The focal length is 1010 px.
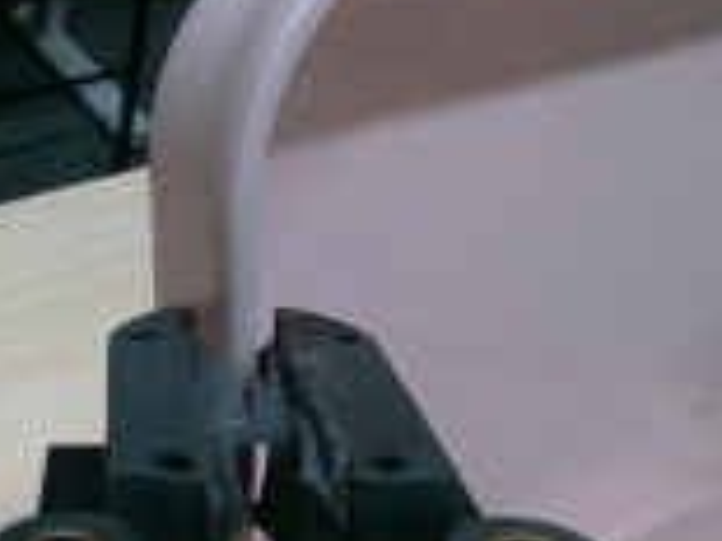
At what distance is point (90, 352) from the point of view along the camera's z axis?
16.83 inches

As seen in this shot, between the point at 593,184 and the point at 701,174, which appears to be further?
the point at 701,174

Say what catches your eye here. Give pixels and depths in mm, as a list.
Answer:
- lid [654,254]: 209 mm

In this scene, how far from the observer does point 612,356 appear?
21.0 cm

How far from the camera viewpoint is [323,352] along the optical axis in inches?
3.87

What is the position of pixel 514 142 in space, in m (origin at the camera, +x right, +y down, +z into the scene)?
(0.024, -0.020, 0.175)

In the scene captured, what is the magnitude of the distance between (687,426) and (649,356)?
3.1 cm

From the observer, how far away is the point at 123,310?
0.45 metres

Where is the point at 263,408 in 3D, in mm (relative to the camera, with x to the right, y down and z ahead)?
(-10, 13, 97)

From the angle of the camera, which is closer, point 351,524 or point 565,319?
point 351,524

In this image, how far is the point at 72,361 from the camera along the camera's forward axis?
419 mm

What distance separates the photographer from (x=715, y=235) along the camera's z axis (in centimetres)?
22.1

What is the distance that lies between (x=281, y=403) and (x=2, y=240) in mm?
409

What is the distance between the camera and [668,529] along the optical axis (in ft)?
0.81

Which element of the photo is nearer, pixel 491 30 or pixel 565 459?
pixel 491 30

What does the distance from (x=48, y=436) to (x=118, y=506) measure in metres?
0.33

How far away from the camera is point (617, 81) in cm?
18.8

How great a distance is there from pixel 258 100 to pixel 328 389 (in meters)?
0.03
